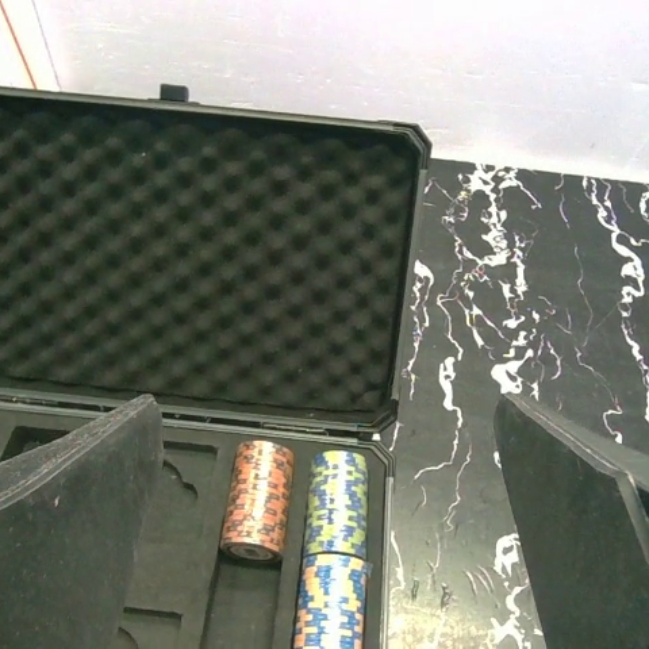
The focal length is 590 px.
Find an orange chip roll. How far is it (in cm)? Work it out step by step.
Location: (254, 526)
Edges: (250, 560), (267, 441)
Size in the image = sqrt((267 - 250)^2 + (560 - 441)^2) = 120 px
Actual size: about 7.4 cm
Distance from the camera = focal length * actual size / size in the image = 590 * 7.4 / 120 = 36.4 cm
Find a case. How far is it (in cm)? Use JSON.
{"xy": [171, 235], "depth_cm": 40.9}
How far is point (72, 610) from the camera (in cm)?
9.7
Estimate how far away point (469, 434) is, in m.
0.476
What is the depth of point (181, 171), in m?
0.396
